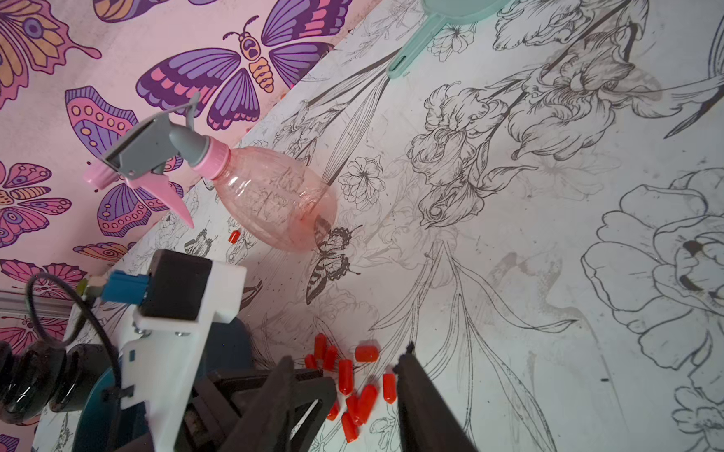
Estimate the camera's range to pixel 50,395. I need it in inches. It's roughly 14.9 in from the lens.
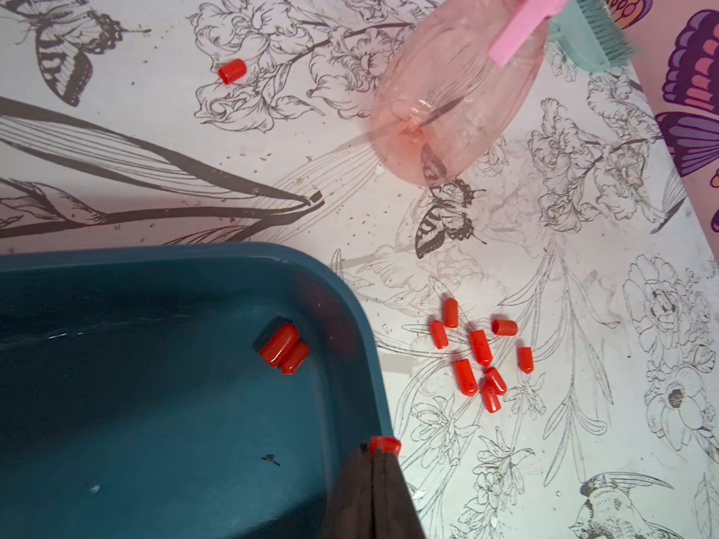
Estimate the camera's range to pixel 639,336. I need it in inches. It's roughly 12.1 in from the lens.
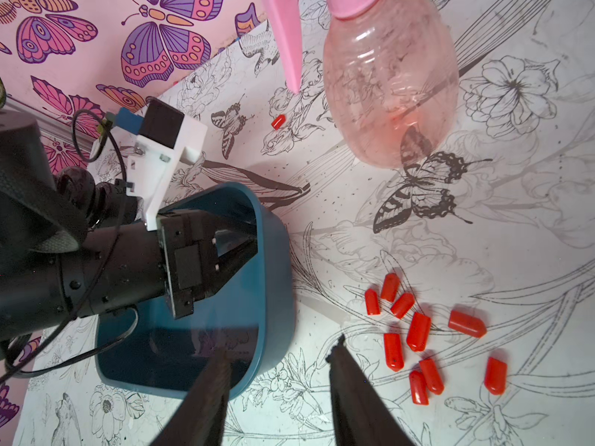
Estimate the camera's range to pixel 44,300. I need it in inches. It's roughly 5.2 in from the lens.
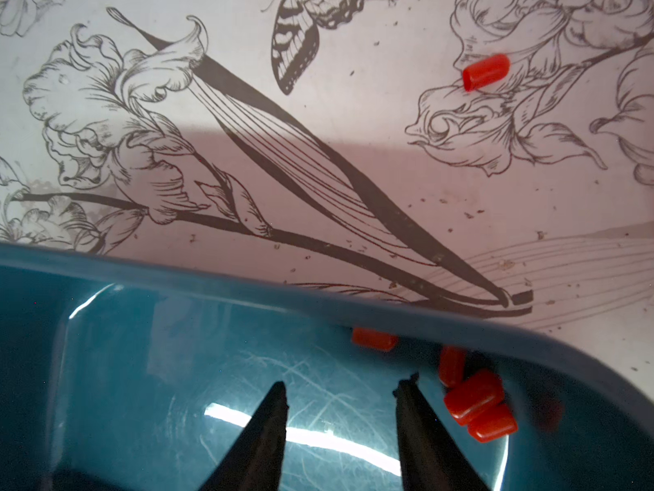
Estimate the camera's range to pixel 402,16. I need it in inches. It's roughly 4.9 in from the lens.
